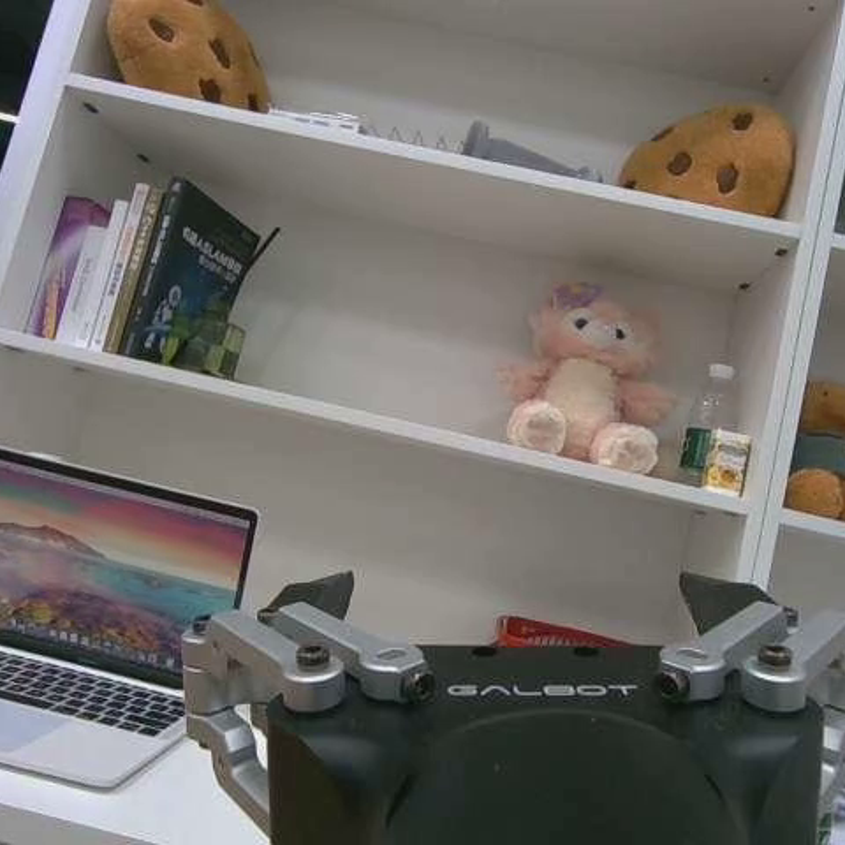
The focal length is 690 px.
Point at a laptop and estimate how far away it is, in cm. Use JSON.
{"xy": [80, 608], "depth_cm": 71.6}
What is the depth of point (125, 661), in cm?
71.7
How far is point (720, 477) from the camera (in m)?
0.85
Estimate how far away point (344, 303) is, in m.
1.09
